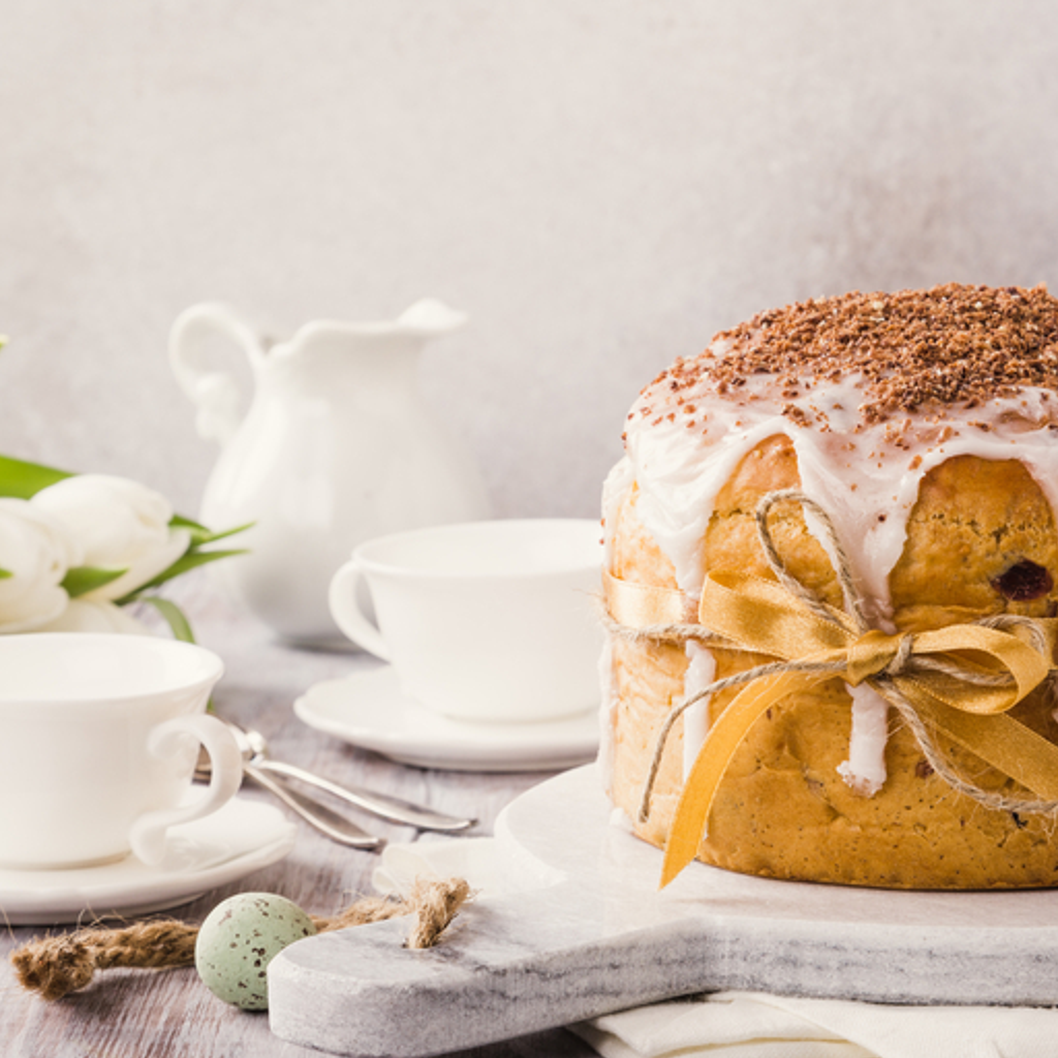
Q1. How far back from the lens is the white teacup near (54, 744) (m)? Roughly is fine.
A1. 0.88 m

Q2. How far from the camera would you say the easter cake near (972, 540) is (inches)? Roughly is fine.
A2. 32 in

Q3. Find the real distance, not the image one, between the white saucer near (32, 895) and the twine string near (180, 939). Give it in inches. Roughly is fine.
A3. 2 in

